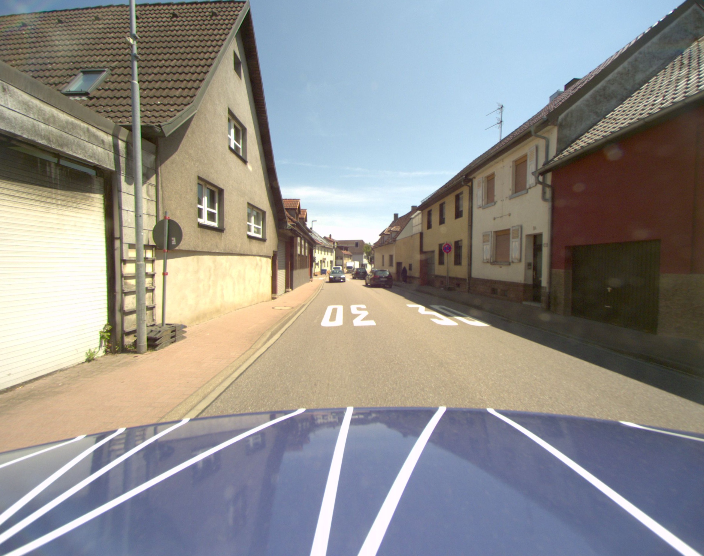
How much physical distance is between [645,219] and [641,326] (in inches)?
98.9

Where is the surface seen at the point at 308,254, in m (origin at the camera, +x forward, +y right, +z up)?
(25.44, -4.12, 2.17)

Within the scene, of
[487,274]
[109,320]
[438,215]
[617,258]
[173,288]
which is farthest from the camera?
[438,215]

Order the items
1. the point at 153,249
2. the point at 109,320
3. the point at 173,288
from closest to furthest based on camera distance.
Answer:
the point at 109,320
the point at 153,249
the point at 173,288

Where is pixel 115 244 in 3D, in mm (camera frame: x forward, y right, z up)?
(4537, -3962, 563)

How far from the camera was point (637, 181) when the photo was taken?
20.8 feet

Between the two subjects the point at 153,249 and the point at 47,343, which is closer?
the point at 47,343

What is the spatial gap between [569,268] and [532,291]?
6.75 ft

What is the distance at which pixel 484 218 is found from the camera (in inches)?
520

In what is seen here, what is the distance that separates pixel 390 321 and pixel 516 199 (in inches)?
287

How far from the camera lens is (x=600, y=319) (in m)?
7.56

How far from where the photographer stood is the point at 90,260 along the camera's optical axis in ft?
14.1

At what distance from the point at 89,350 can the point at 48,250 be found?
163 cm

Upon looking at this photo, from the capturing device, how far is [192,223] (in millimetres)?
6445

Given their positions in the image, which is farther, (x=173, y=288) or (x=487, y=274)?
(x=487, y=274)

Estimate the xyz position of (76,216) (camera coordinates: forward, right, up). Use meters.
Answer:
(4.07, -4.16, 0.93)

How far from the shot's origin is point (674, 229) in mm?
5671

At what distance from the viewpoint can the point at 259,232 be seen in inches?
447

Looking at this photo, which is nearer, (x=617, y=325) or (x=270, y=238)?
(x=617, y=325)

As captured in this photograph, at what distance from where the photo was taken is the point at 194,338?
20.3ft

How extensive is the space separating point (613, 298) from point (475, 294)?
6.87 m

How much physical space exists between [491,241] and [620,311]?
6034 millimetres

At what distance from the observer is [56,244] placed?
384 cm
